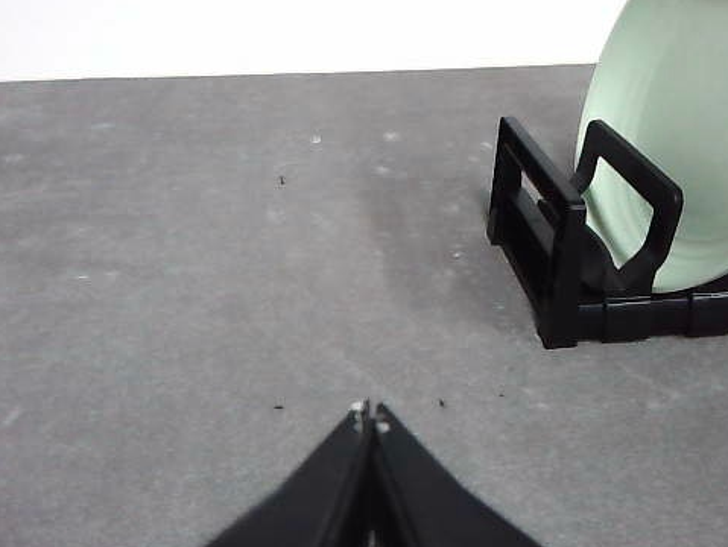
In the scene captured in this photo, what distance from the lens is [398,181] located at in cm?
51.0

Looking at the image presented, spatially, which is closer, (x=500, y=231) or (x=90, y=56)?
(x=500, y=231)

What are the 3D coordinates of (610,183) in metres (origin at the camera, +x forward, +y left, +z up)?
(0.400, -0.142, 0.052)

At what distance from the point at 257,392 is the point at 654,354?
191mm

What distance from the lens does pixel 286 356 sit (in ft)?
1.10

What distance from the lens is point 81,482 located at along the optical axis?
0.888ft

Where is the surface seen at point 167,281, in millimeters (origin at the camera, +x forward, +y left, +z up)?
(394, 112, -5)

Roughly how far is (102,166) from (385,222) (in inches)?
9.26

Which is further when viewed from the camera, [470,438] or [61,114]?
[61,114]

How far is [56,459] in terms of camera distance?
28.1 centimetres

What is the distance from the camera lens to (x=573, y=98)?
0.66 meters

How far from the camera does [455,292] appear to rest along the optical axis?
38.4 cm

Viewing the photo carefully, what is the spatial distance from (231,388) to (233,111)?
387 millimetres

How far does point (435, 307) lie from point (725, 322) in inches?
5.67

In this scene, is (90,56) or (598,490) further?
(90,56)

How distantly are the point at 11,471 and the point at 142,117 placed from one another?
0.42m

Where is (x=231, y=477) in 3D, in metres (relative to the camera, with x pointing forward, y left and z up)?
(0.271, 0.052, -0.081)

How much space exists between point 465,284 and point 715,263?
127 millimetres

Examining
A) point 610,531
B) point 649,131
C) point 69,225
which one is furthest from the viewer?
point 69,225

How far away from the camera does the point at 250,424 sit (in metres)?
0.30

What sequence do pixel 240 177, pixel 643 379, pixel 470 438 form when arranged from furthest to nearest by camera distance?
pixel 240 177 > pixel 643 379 > pixel 470 438

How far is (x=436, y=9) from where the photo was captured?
733mm

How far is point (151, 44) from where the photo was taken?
0.72 metres
